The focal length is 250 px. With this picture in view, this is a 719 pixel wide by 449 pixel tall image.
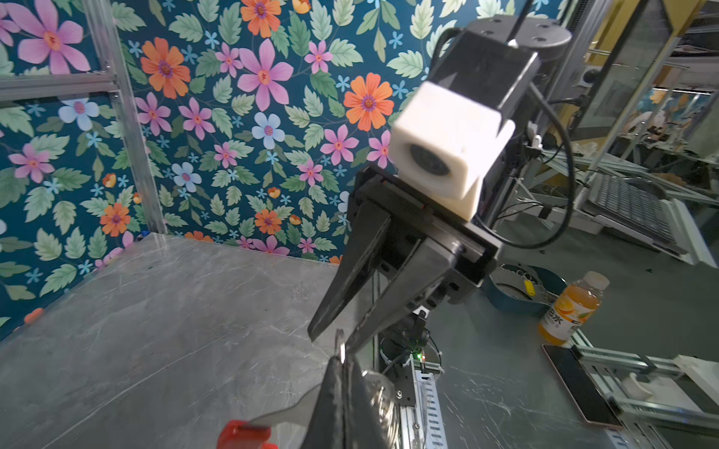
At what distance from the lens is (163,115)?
2.205 feet

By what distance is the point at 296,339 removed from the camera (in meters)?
0.566

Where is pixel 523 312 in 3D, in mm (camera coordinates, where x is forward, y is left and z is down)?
(711, -509, 228)

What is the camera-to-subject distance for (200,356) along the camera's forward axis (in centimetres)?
50.7

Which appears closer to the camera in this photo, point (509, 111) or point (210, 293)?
point (509, 111)

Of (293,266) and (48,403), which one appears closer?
(48,403)

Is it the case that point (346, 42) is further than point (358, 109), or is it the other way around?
point (358, 109)

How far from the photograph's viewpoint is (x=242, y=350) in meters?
0.529

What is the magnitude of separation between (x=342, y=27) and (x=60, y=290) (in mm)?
856

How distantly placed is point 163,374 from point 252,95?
598mm

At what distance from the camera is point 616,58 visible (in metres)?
0.396

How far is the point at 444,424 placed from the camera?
18.39 inches

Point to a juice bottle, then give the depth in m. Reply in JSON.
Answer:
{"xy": [572, 307], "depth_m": 0.597}

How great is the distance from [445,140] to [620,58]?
56.9cm

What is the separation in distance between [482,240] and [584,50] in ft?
2.093

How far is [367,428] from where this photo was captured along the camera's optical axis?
62 millimetres

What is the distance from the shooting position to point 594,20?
1.577 feet

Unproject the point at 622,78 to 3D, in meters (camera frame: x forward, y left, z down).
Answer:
(0.463, -0.514, -0.257)

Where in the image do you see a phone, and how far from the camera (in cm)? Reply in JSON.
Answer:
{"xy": [579, 384], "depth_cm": 56.7}
